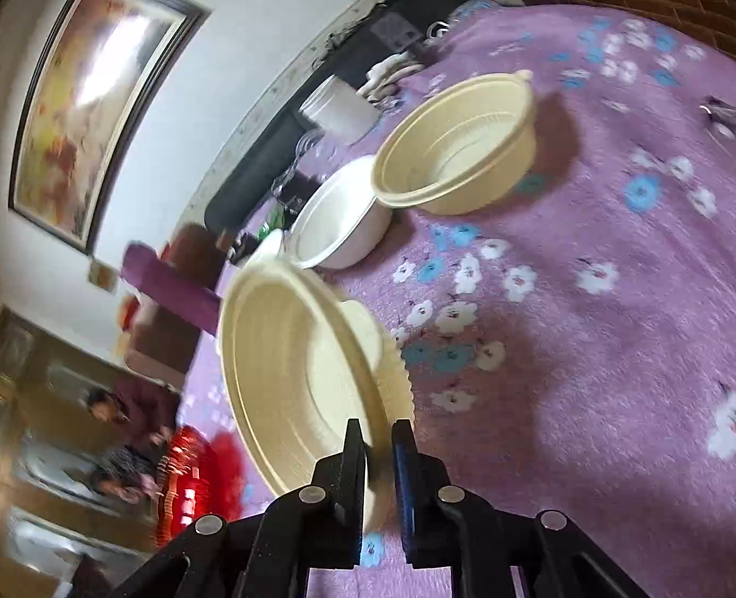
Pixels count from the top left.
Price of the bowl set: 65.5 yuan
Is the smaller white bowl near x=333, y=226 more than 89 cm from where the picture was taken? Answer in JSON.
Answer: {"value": false}
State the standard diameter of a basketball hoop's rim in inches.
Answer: A standard basketball rim is 18 inches in diameter.
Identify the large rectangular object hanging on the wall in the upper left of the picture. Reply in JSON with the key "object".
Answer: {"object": "framed picture"}
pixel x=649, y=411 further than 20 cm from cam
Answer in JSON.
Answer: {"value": false}
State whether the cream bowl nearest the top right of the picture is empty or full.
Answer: It is empty.
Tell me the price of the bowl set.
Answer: The bowl set costs 65.5 yuan.
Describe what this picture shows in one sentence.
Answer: A black two-fingered gripper is at a tilted cream bowl above a purple flowered cloth, with more bowls, a framed picture and people in the background.
